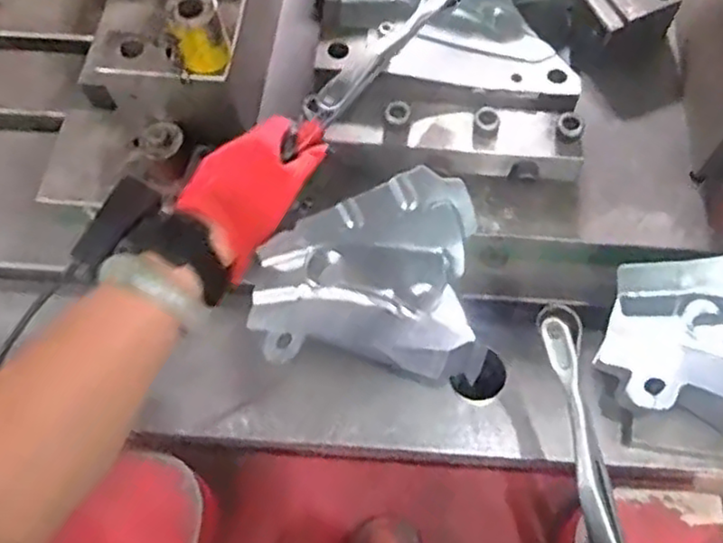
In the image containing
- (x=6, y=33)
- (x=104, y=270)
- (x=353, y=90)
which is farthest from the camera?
(x=6, y=33)

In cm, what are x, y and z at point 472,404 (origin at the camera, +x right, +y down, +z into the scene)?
(9.7, 11.4, 61.1)

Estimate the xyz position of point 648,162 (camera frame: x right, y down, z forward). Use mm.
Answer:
(277, -105, 652)

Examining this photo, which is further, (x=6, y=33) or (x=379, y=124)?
(x=6, y=33)

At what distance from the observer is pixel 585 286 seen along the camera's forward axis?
2.007 ft

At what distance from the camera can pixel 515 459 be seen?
59.1cm

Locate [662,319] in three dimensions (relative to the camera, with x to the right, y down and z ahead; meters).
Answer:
(0.245, 0.038, 0.557)

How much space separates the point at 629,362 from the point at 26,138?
0.669m

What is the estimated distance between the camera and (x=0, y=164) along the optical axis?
791 mm

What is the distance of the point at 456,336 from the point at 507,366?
11.4 centimetres

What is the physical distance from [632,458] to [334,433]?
0.819 feet

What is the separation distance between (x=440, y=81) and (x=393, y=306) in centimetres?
21.6

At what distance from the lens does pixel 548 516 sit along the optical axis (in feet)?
2.035

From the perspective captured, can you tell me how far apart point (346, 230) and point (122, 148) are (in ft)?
0.780

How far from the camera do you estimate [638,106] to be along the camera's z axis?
673 millimetres

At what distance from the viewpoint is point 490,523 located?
0.627m

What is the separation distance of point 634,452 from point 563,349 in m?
0.180

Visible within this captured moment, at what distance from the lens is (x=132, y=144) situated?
66.7 cm

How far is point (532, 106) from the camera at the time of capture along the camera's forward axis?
62.7 centimetres

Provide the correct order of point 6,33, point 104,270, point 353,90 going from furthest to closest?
point 6,33 → point 353,90 → point 104,270

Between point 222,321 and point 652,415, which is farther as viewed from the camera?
point 222,321

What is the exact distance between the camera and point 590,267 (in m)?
0.614

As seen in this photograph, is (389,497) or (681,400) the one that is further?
(389,497)
